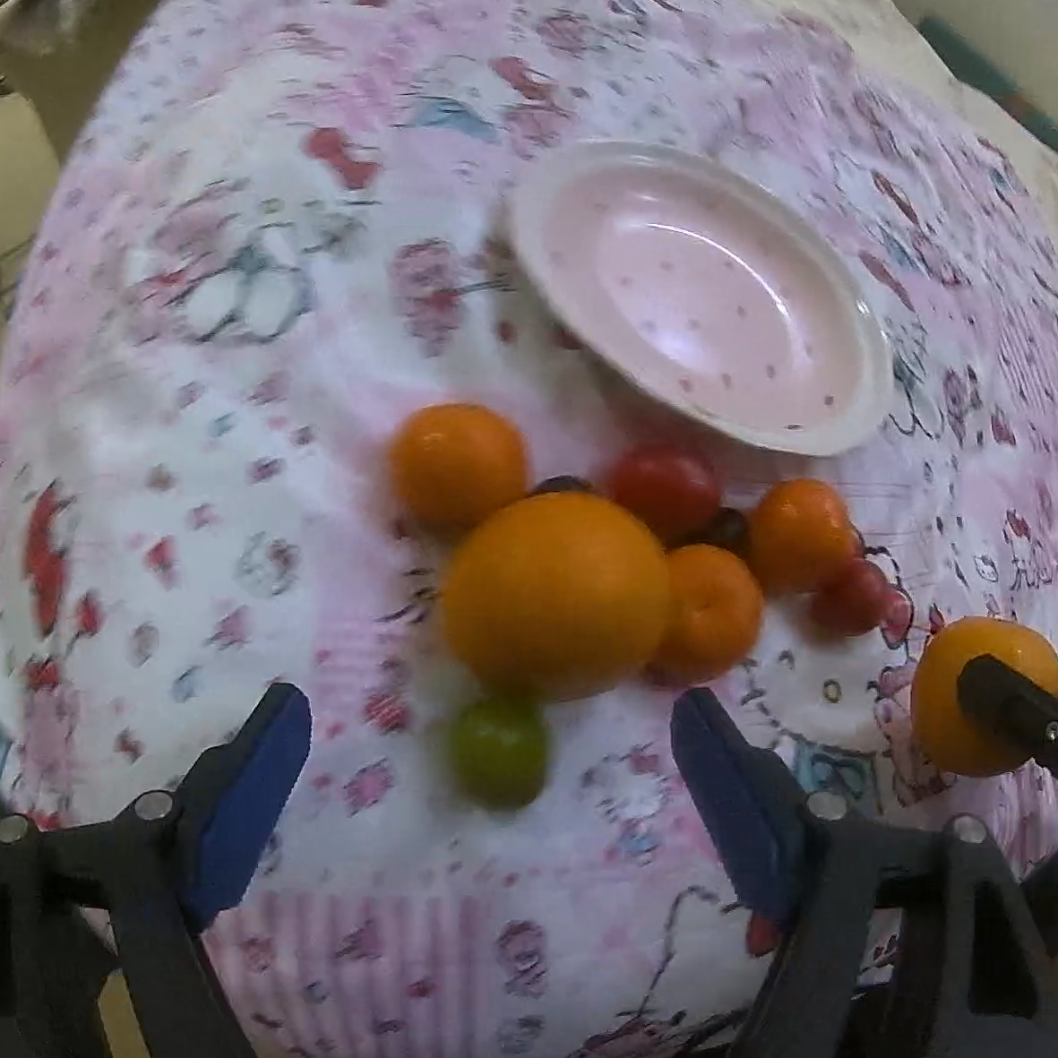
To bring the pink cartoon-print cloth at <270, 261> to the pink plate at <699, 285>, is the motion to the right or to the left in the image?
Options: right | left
right
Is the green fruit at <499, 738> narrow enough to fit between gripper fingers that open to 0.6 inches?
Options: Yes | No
No
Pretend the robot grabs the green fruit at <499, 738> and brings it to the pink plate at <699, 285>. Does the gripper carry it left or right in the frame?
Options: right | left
right
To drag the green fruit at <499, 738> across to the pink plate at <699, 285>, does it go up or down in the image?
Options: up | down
up
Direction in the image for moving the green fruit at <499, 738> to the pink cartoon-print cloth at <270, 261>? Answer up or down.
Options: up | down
up
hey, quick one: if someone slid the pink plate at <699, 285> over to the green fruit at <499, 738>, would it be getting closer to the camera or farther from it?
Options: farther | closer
closer
